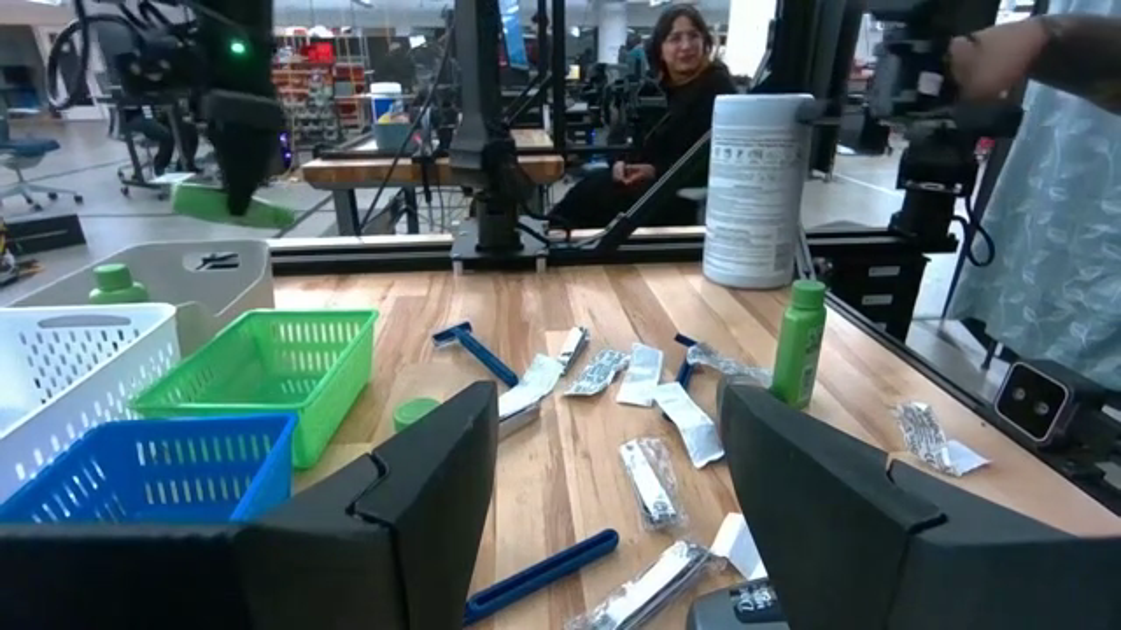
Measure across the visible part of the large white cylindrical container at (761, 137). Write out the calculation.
Actual size: about 10.4 cm
Opposite edges: (708, 187), (800, 193)
Size in pixels = sqrt((800 - 708)^2 + (193 - 187)^2) = 92 px
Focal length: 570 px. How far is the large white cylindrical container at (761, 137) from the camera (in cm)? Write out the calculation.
Distance = focal length * actual size / size in pixels = 570 * 10.4 / 92 = 64.4 cm
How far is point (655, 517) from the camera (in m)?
0.32
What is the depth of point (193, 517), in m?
0.33
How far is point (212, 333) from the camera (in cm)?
45.3
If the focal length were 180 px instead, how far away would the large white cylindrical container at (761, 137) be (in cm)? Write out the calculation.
Distance = focal length * actual size / size in pixels = 180 * 10.4 / 92 = 20.3 cm
